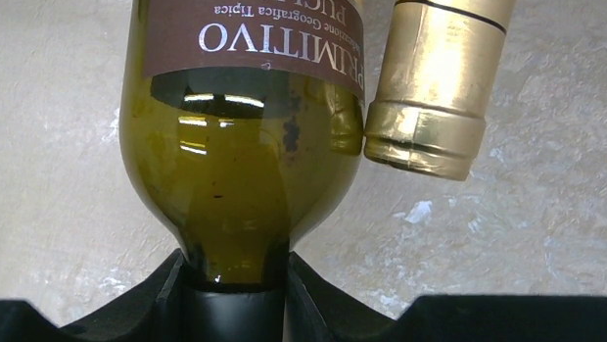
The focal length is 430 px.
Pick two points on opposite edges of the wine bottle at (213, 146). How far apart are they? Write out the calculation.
Physical size ~ 6.7 cm
Edge pixels: (121, 146), (361, 146)
Size in the image = 361 - 121 = 240 px
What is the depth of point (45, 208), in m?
0.276
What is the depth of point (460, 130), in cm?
10.4
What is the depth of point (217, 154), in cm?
10.2
